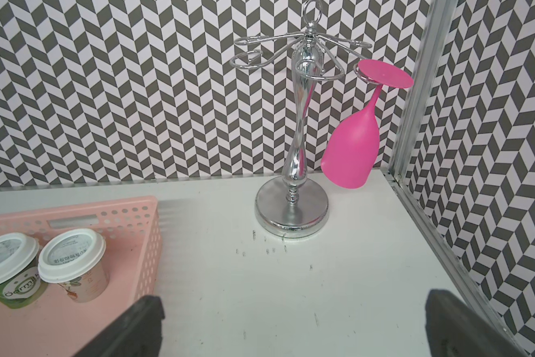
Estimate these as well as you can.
(1) What offset, measured in the gripper's frame, separates the fingertips from the salmon-pink basket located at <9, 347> in millimeters? Format: JSON Use signs: + is left and up and forward.
Solution: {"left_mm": 330, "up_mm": -263, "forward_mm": 130}
(2) Is the gripper currently to the right of the yogurt tub located at <71, 255>, so that it must move left? Format: JSON
Solution: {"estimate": true}
(3) Question for the scene: gripper goes 80 mm ahead in its facing direction — is the yogurt tub located at <71, 255> still beyond it? Format: JSON
Solution: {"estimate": true}
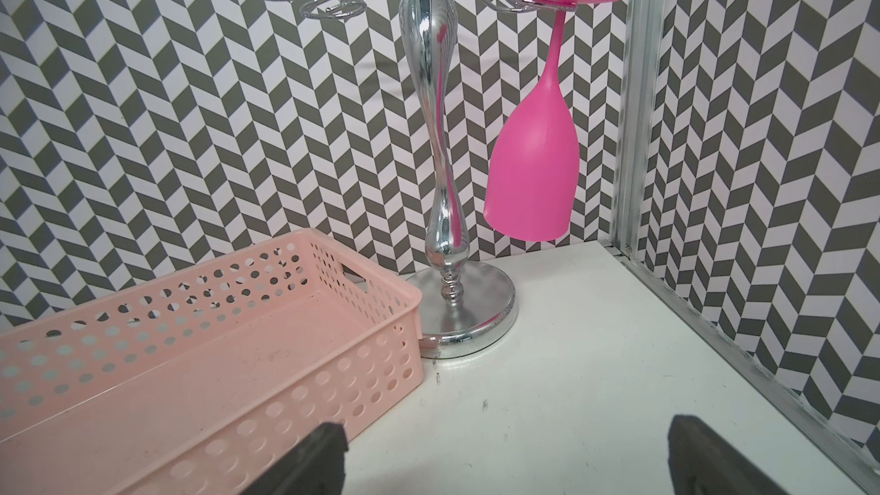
(4) Is the gripper currently to the right of the salmon-pink basket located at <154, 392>, so that it must move left? Format: JSON
Solution: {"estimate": true}
(5) Question for the scene: gripper goes 300 mm ahead in its facing direction — is the salmon-pink basket still beyond it? Format: JSON
Solution: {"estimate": false}
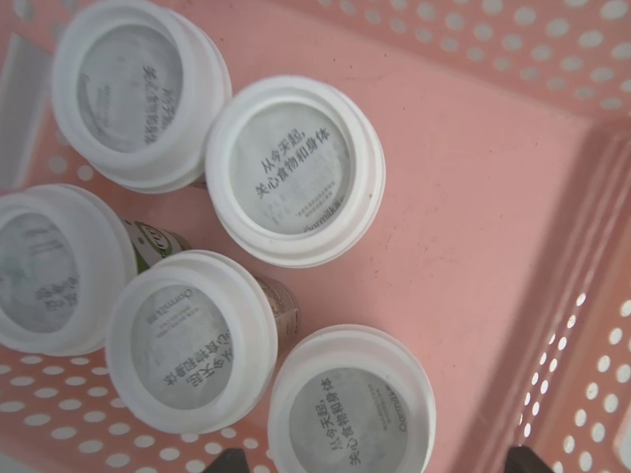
(6) Is the gripper currently to the right of the salmon-pink basket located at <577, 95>, so that it must move left? Format: JSON
Solution: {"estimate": false}
(7) Question for the scene: gripper goes 200 mm ahead in its facing direction — is the salmon-pink basket still beyond it? Format: JSON
Solution: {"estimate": false}
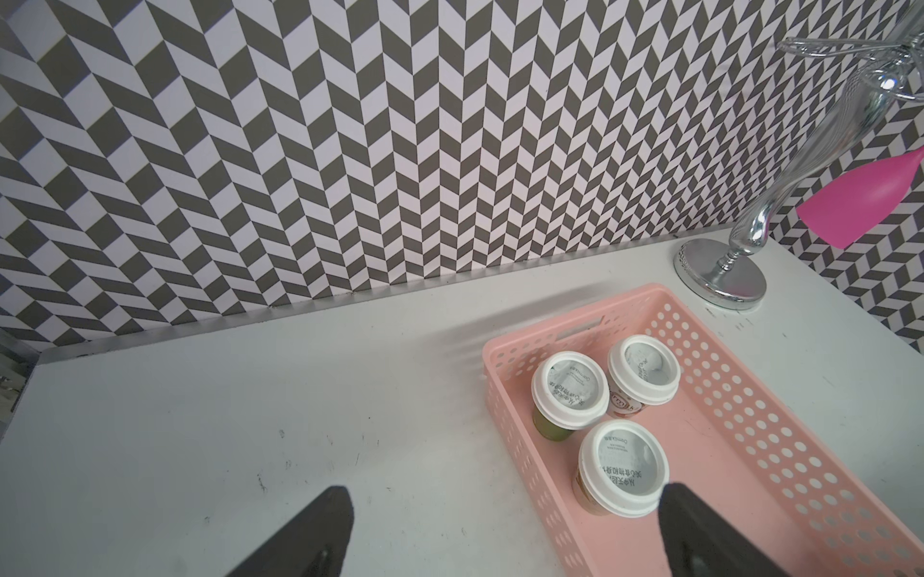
(8) Is the gripper currently to the right of the yogurt tub located at <569, 377>, so that it must move left? Format: JSON
Solution: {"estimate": false}
(9) Question for the scene: gripper goes 100 mm ahead in its facing direction — is the yogurt tub located at <569, 377> still beyond it? Format: JSON
Solution: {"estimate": true}
